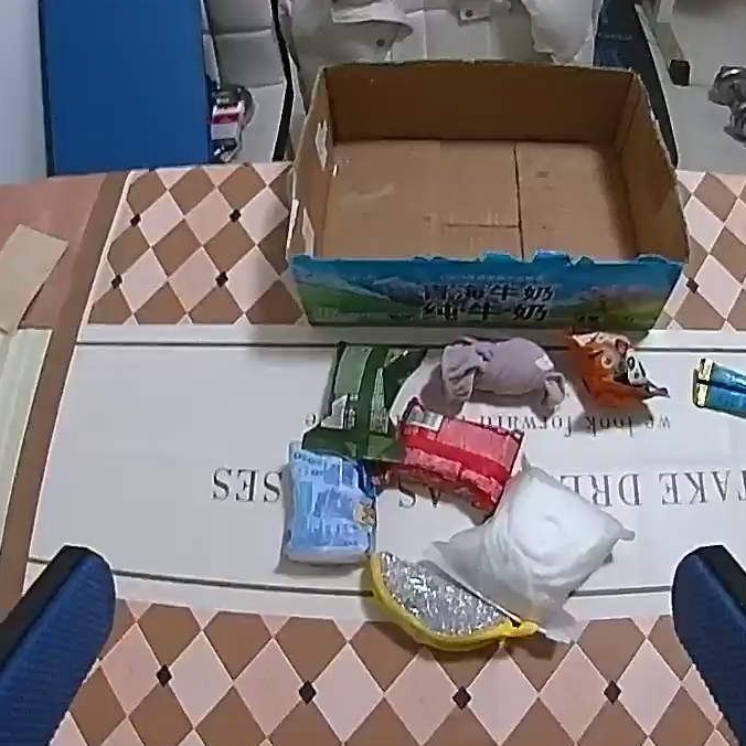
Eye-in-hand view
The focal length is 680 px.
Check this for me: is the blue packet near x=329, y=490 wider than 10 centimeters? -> No
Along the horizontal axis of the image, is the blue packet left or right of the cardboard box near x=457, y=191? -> Left
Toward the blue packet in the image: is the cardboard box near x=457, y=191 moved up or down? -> Down
